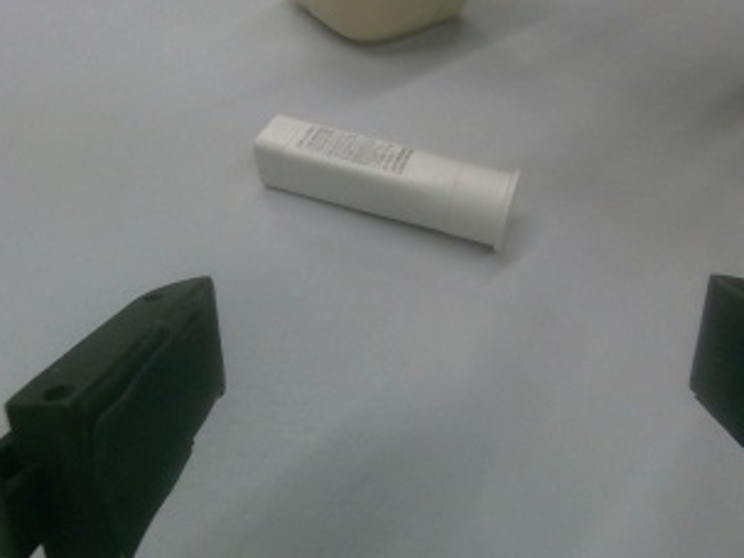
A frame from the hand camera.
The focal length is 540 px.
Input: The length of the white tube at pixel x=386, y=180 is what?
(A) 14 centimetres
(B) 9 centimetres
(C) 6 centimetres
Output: B
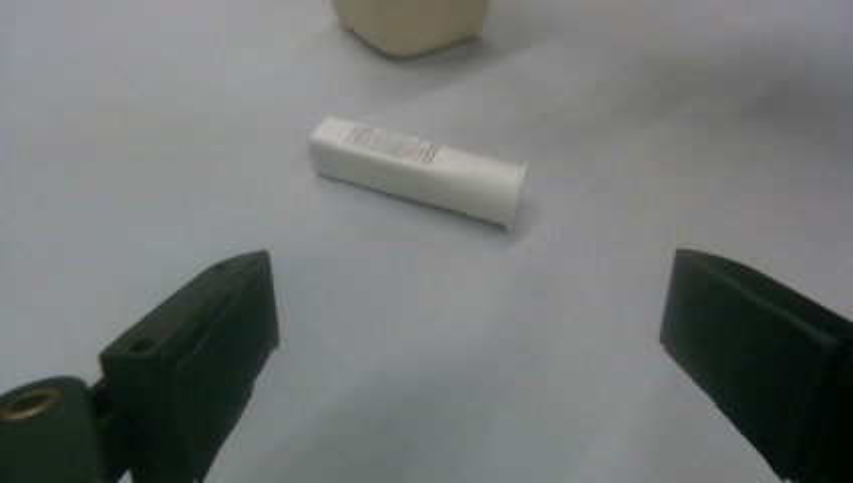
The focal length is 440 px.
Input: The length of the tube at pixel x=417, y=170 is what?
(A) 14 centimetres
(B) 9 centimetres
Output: B
